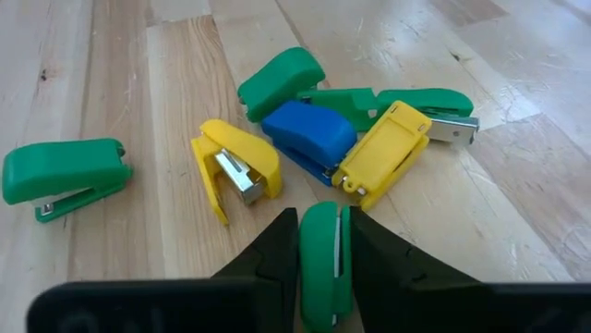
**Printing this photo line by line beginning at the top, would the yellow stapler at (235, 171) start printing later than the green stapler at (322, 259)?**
No.

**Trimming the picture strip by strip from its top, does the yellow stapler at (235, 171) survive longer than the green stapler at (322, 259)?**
No.

